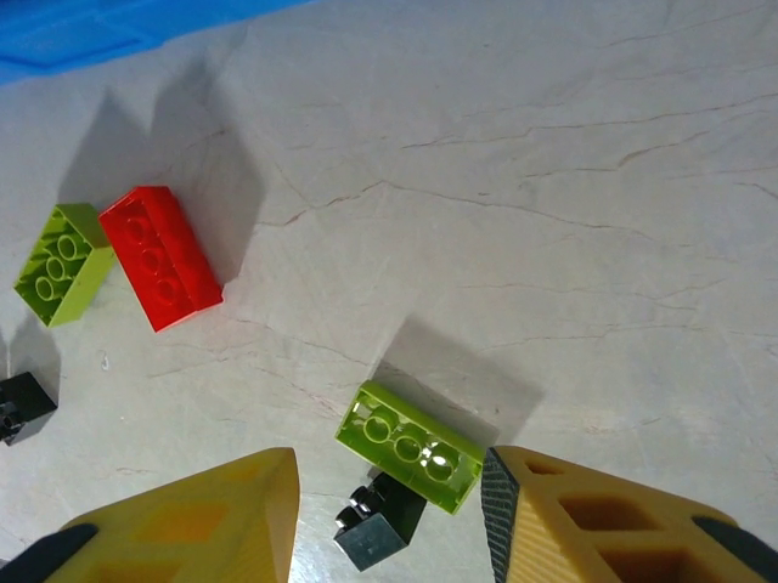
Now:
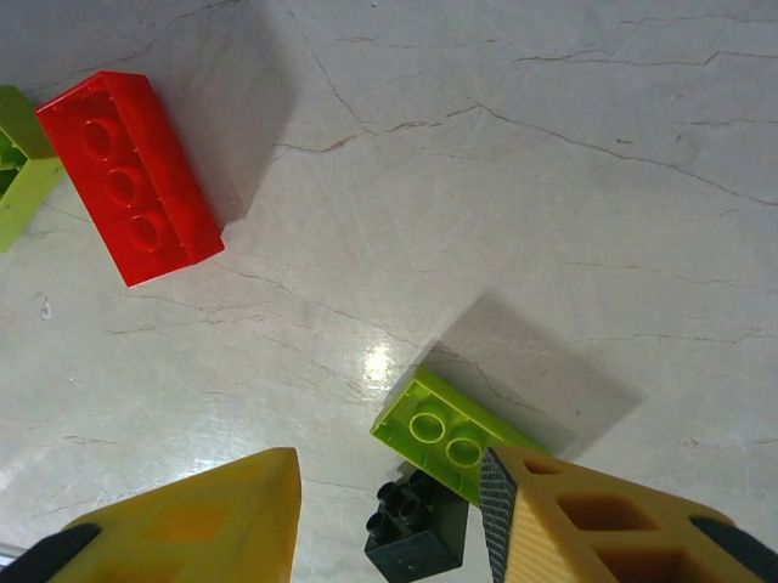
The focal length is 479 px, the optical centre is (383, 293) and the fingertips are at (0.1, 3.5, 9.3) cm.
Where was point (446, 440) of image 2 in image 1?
[393, 439]
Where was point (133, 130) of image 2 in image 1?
[156, 222]
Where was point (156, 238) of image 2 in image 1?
[173, 295]
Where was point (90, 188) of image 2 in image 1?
[131, 264]
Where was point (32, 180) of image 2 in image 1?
[95, 263]
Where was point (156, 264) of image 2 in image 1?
[173, 313]
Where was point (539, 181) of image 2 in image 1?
[432, 229]
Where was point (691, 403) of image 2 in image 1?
[582, 393]
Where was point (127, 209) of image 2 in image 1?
[154, 276]
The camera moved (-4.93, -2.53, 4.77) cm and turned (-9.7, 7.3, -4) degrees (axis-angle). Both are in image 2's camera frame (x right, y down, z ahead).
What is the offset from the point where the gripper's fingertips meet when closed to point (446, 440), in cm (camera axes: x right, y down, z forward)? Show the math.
Same point in image 1: (393, 439)
Lens distortion: small
Corrected for the turn = (393, 439) rotated by (9.7, -7.3, 4) degrees = (325, 353)
Shift in x = 325 − 446 = -121 px
Pixels from centre = 325 − 383 = -58 px
Depth = (focal length × move right − pixels from centre × move ahead) ÷ shift = (479 × (-4.93) − (-58) × 4.77) ÷ (-121) = (-2361.47 − (-276.66)) ÷ (-121) = -2084.81 ÷ (-121) = 17.2 cm
Right of the camera = (x − centre x) × depth ÷ focal length = (446 − 383) × 17.2 ÷ 479 = 2.3 cm
Down from the camera = (y − centre y) × depth ÷ focal length = (440 − 293) × 17.2 ÷ 479 = 5.3 cm
From the fingertips = (right, down, depth) − fingertips = (2.3, 5.3, 17.2) − (0.1, 3.5, 9.3) = (2.2, 1.8, 7.9) cm
Between the fingers? no
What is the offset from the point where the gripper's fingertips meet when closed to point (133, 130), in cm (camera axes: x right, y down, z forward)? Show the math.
Same point in image 1: (156, 222)
Lens distortion: small
Corrected for the turn = (156, 222) rotated by (9.7, -7.3, 4) degrees = (72, 107)
Shift in x = 72 − 133 = -61 px
Pixels from centre = 72 − 383 = -311 px
Depth = (focal length × move right − pixels from centre × move ahead) ÷ shift = (479 × (-4.93) − (-311) × 4.77) ÷ (-61) = (-2361.47 − (-1483.47)) ÷ (-61) = -878 ÷ (-61) = 14.4 cm
Right of the camera = (x − centre x) × depth ÷ focal length = (133 − 383) × 14.4 ÷ 479 = -7.5 cm
Down from the camera = (y − centre y) × depth ÷ focal length = (130 − 293) × 14.4 ÷ 479 = -4.9 cm
From the fingertips = (right, down, depth) − fingertips = (-7.5, -4.9, 14.4) − (0.1, 3.5, 9.3) = (-7.6, -8.4, 5.1) cm
Between the fingers? no
